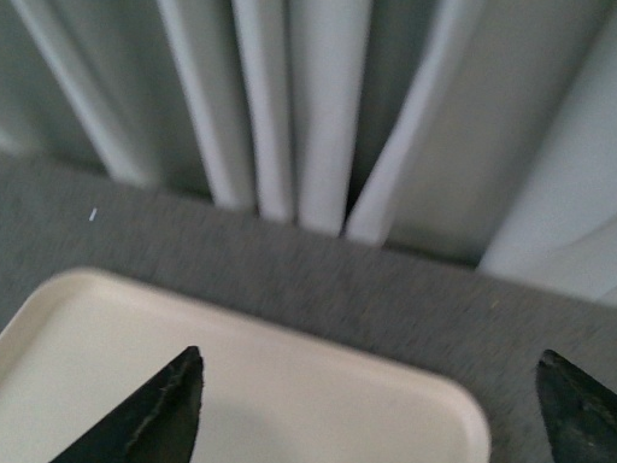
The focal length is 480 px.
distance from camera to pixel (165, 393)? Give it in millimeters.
The depth is 82 mm.

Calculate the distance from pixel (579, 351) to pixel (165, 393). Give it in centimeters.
~33.9 cm

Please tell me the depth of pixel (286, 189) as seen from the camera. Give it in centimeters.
It's 34.8 cm away.

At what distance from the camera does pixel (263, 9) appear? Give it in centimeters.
The camera is 24.6 cm from pixel (263, 9).

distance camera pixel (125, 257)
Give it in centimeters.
41.6 cm from the camera.

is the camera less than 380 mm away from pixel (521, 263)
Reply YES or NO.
YES

